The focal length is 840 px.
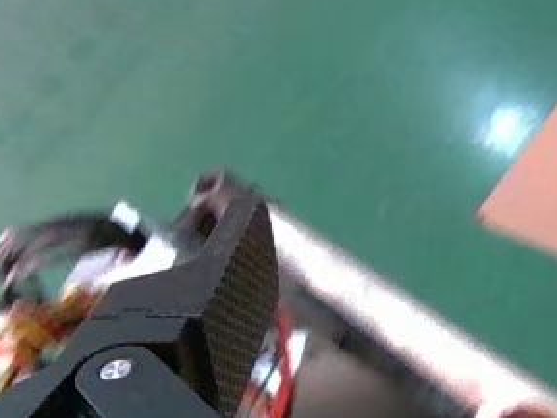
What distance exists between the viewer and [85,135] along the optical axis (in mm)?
2913

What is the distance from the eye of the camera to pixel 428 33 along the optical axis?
2157mm

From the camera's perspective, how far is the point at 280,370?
368 millimetres

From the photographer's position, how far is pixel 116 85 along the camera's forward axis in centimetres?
295.7

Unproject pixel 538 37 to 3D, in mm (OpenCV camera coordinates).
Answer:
(619, -414, 1931)

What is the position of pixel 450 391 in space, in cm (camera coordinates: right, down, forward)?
(8.5, 9.1, 41.4)

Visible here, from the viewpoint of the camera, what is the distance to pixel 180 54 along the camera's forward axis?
9.282 ft

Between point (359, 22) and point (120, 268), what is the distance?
196.9 cm

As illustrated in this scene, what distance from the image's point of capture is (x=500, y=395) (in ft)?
1.294

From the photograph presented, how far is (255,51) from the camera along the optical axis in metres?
2.587

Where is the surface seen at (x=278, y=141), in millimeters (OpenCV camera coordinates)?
(8, -181, 2295)

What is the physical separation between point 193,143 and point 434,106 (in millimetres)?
802

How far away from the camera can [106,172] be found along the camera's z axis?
2.733 m

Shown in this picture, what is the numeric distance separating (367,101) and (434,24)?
273 mm

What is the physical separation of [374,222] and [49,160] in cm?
141.7

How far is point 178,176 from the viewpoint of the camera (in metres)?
2.502

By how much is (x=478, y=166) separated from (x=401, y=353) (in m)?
1.464
